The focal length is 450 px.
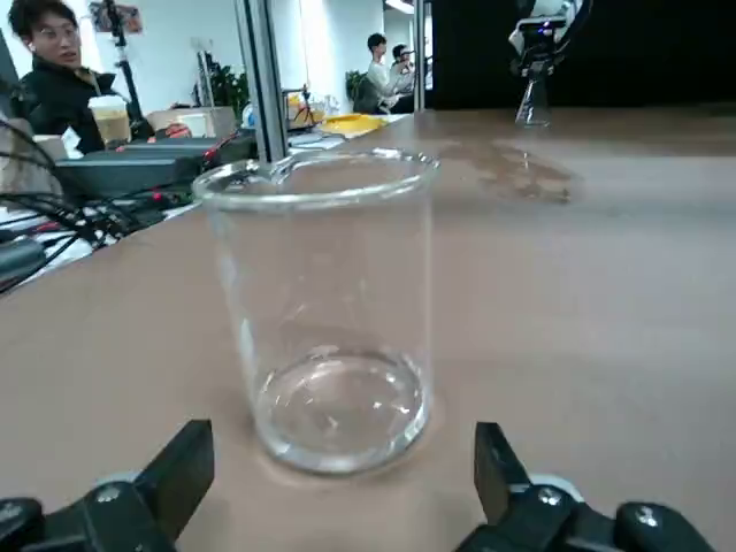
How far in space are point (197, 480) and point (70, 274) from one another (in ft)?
1.220

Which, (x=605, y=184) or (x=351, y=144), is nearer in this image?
(x=605, y=184)

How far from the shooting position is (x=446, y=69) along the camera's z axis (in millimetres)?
1681

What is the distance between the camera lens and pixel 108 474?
0.637ft

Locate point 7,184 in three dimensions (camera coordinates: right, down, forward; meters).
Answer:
(-0.546, -0.147, 0.666)

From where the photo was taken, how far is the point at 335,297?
0.190 meters

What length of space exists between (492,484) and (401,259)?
4.41 inches

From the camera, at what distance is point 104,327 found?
1.040 feet

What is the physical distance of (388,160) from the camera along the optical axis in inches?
11.15

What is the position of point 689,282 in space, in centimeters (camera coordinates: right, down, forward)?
(23.3, 0.0, 32.2)

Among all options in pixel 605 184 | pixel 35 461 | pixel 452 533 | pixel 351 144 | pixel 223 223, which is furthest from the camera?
pixel 351 144

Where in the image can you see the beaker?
(328, 312)

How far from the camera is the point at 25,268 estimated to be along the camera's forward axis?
1.383ft

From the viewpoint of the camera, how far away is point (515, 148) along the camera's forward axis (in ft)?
2.822

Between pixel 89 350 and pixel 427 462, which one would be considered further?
pixel 89 350

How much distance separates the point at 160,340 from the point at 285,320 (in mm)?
145

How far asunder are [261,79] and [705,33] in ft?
4.915

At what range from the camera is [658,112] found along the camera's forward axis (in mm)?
1273
